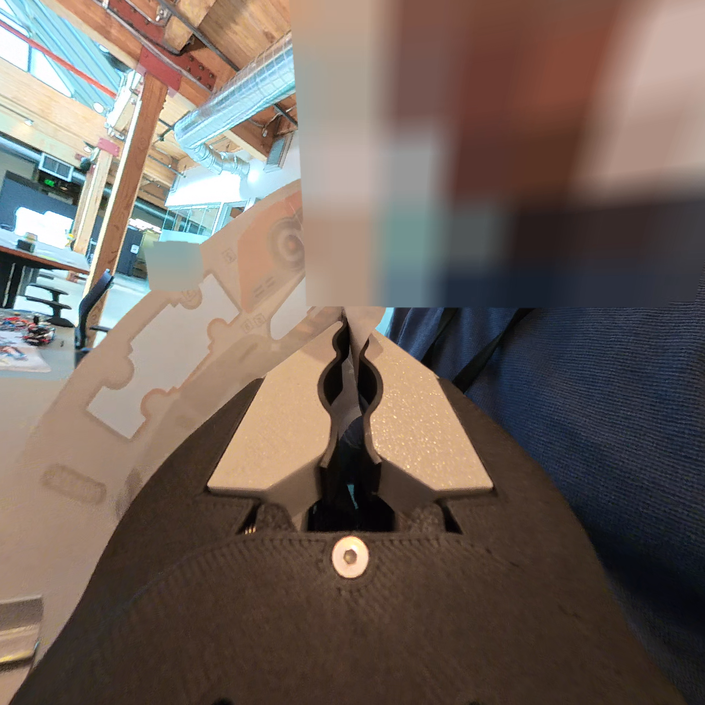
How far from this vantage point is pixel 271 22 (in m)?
2.524

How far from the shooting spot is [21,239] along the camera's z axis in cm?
181.7

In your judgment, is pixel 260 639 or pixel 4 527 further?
pixel 4 527

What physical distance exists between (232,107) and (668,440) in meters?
3.264

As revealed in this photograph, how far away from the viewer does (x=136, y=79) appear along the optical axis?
3.488 metres

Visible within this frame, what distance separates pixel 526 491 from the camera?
6.3 cm

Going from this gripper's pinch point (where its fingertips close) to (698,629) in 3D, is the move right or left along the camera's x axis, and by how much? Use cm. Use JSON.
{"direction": "right", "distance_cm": 15.5}

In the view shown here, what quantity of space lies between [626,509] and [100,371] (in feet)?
0.805

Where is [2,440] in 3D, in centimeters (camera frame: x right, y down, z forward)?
(-31.0, 7.8, 26.2)

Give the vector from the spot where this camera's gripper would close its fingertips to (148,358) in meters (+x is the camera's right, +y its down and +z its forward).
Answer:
(-0.075, 0.018, -0.043)

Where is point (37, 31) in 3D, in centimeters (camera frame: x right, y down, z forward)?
(-461.6, -470.8, 433.2)

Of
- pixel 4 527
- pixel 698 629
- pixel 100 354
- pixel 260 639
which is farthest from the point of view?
pixel 4 527

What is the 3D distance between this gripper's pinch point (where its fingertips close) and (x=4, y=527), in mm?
266

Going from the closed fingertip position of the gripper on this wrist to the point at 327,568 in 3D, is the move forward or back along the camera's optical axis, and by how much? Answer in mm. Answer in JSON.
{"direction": "back", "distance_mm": 103}

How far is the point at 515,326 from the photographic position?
0.230 m

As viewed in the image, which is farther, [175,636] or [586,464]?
[586,464]

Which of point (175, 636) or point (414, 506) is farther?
point (414, 506)

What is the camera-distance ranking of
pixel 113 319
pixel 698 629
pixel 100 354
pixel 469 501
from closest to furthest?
pixel 469 501
pixel 100 354
pixel 698 629
pixel 113 319

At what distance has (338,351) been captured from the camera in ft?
0.364

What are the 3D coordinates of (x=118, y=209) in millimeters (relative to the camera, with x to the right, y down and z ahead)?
(-2363, -1440, 2986)

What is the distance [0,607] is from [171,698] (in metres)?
0.194

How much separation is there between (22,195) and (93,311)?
3.562m

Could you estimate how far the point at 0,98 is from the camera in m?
4.629

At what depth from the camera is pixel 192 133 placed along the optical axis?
3.185 meters

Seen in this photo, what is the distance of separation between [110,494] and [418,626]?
85 mm

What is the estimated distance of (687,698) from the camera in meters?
0.128

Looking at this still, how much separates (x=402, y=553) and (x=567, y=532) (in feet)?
0.108
